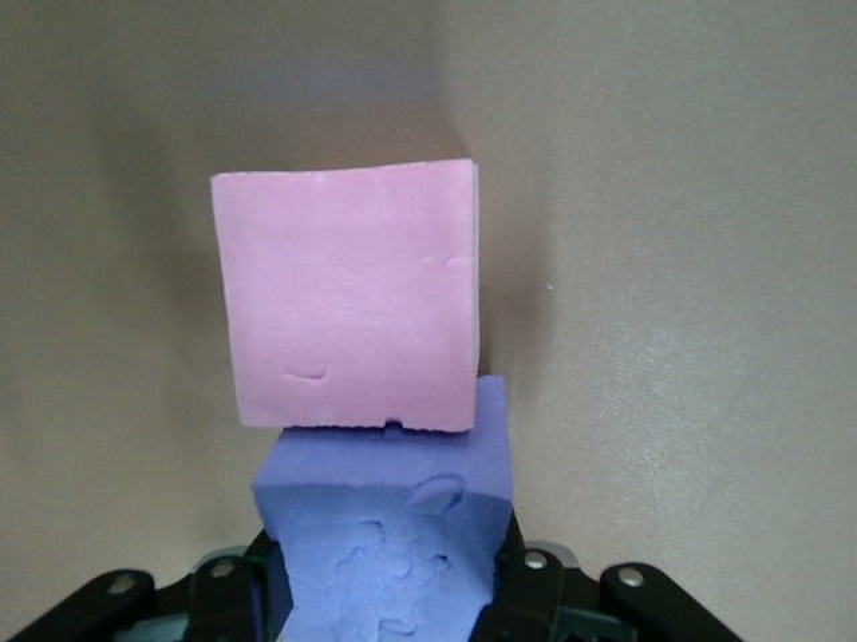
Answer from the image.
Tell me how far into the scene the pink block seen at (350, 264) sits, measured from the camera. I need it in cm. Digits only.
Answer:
11.9
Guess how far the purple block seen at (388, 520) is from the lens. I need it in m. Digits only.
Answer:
0.121
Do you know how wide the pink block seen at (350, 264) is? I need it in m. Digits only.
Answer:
0.060
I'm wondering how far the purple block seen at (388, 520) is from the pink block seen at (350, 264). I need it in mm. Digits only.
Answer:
60
